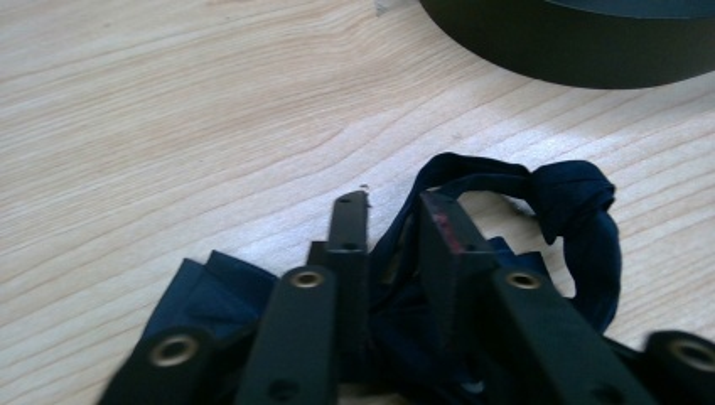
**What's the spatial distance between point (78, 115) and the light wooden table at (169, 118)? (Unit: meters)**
Around 0.041 meters.

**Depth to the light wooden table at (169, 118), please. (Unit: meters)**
Roughly 0.145 meters from the viewpoint.

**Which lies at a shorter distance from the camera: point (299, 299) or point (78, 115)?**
Point (299, 299) is nearer the lens.

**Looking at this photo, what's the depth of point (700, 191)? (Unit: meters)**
0.115 meters.

